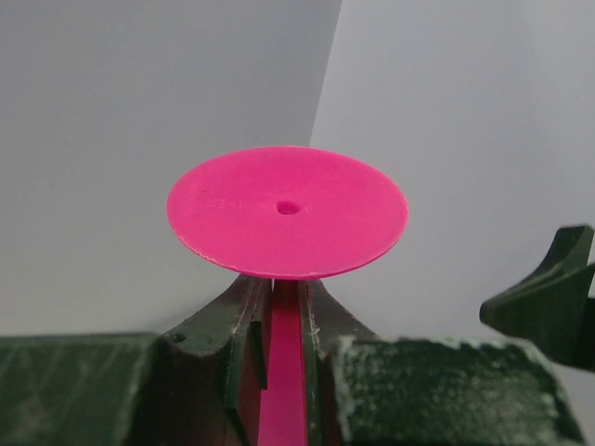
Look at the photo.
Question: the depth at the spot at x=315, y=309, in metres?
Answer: 0.092 metres

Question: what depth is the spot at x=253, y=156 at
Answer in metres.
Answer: 0.133 metres

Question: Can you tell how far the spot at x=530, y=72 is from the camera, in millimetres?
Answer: 597 millimetres

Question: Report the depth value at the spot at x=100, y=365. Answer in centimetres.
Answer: 3.2 centimetres

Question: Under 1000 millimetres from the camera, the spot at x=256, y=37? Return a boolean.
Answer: true

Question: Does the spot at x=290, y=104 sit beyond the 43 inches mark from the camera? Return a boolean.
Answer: false

